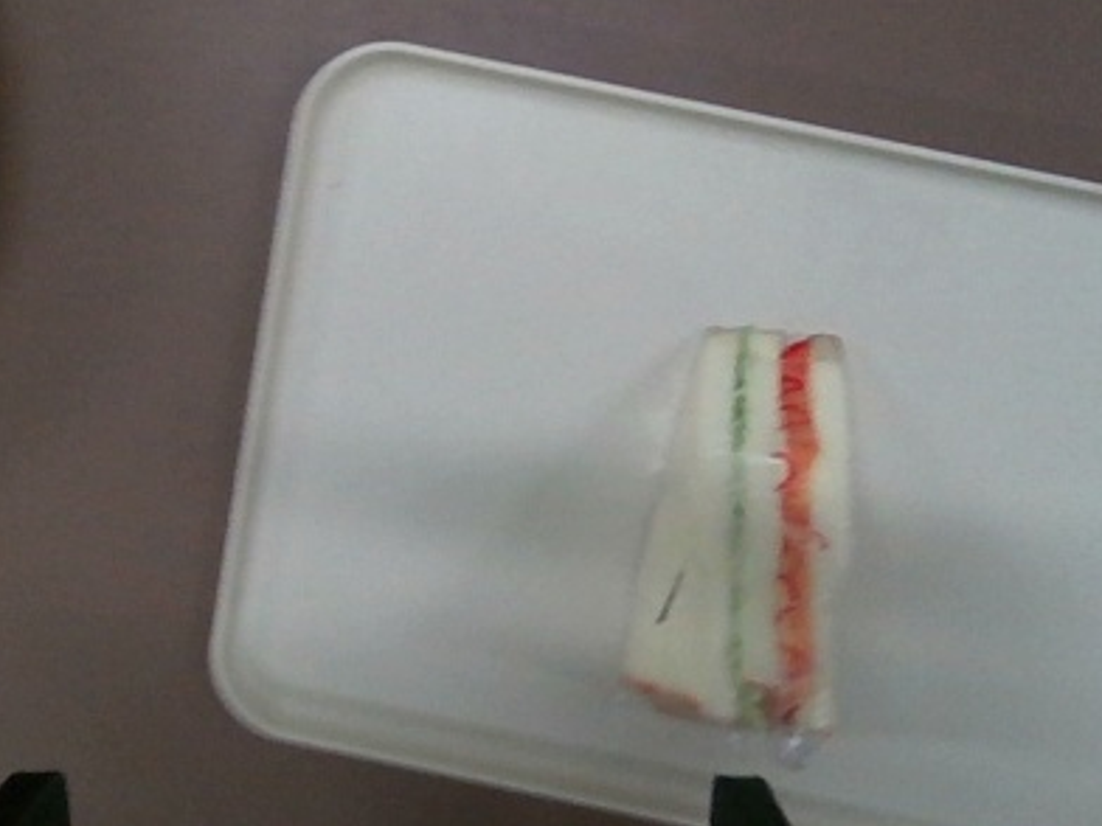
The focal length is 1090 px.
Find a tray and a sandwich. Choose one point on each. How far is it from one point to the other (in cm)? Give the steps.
Tray: at (473, 313), depth: about 40.0 cm
Sandwich: at (749, 523), depth: about 40.7 cm
Difference in the image plane: about 12.9 cm
Depth difference = 40.7 - 40.0 = 0.7 cm
Straight-line distance = sqrt(difference in the image plane^2 + depth difference^2) = sqrt(12.9^2 + 0.7^2) = 12.9 cm
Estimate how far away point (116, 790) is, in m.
0.450
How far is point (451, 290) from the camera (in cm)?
39.9
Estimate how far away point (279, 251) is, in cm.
40.1
